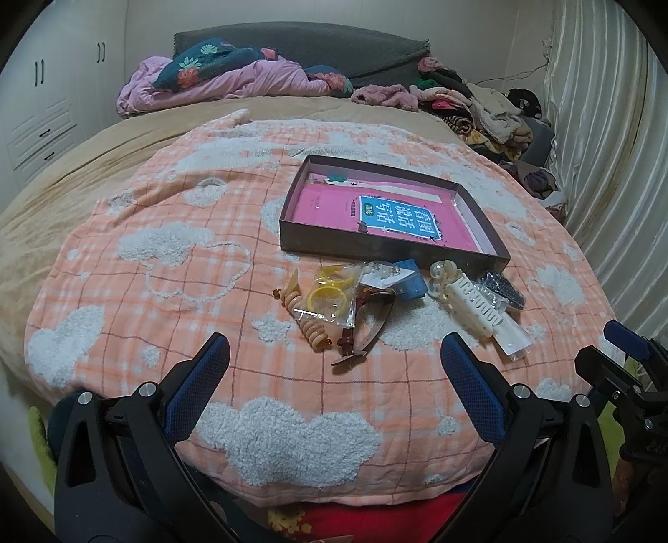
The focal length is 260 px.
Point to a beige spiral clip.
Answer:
[311,328]

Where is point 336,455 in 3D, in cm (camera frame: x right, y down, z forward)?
(0.3, 15.6, 17.0)

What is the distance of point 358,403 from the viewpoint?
0.19 m

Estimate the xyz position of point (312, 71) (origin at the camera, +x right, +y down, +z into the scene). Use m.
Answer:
(-0.133, -1.212, 1.262)

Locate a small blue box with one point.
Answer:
(411, 281)

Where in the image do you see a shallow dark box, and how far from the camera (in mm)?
(393, 247), 283 mm

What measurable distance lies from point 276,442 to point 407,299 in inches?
7.43

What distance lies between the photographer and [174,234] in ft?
0.96

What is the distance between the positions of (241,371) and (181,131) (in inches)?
32.81

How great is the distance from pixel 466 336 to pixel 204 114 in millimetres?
1178

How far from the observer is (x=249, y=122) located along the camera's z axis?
73.2 cm

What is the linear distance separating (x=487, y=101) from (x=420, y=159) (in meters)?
1.49

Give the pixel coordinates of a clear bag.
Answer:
(330, 297)

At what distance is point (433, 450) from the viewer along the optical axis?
17.6 cm

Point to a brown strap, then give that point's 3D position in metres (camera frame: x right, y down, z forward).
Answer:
(370,326), at (0.035, 0.057, 0.239)

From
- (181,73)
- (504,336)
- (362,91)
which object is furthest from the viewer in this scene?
(362,91)

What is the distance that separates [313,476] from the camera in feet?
0.53

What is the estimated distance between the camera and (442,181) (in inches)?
17.71

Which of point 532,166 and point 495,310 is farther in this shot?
point 532,166

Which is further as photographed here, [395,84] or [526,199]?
[395,84]

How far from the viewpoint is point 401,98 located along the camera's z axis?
1.28 m

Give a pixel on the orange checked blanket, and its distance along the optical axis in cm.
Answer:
(188,267), 25.5 cm

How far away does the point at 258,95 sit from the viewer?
120.8 centimetres
